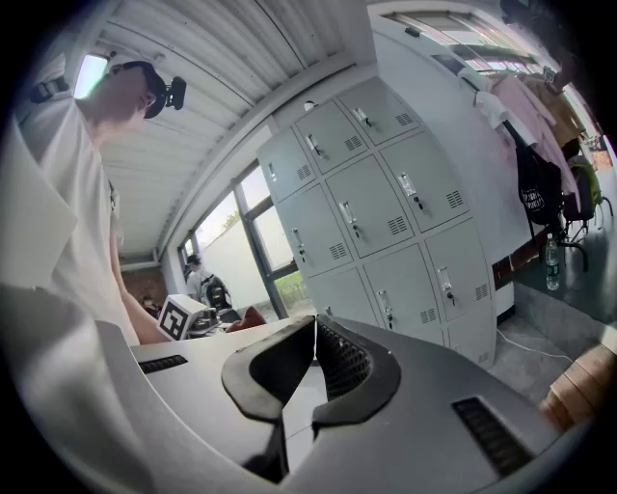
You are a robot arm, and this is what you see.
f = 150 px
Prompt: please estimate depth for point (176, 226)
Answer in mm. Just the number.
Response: 2172

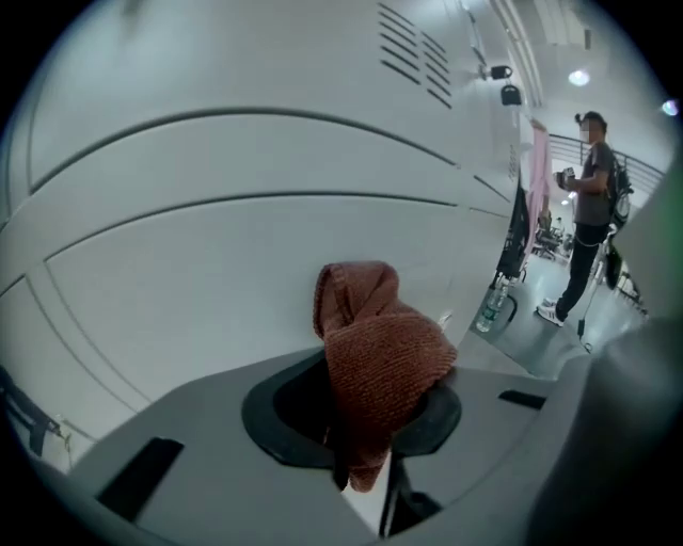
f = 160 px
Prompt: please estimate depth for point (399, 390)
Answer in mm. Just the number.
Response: 61

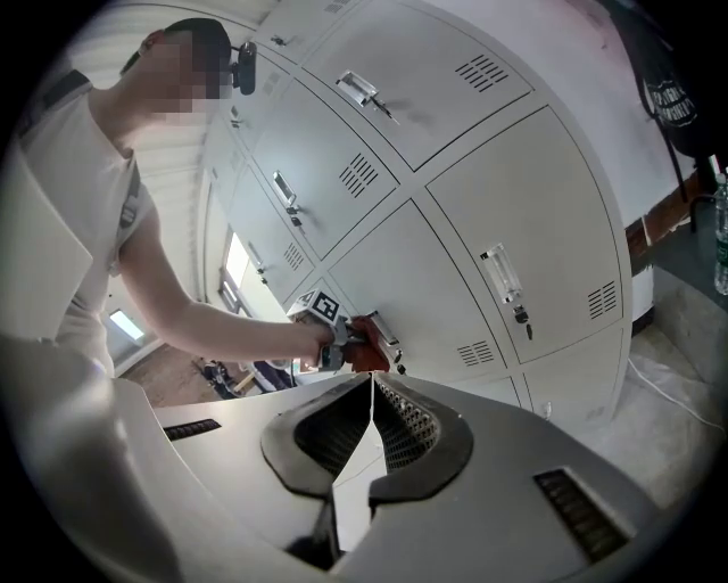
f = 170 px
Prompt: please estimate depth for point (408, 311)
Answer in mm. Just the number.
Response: 332

